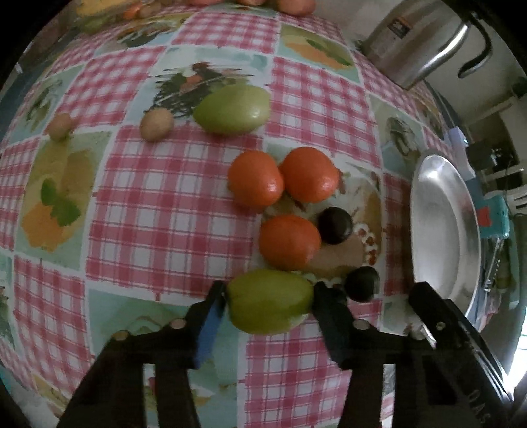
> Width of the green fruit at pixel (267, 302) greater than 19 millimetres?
yes
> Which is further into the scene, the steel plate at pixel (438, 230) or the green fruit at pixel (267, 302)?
steel plate
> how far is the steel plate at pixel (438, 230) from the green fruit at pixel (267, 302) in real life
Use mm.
241
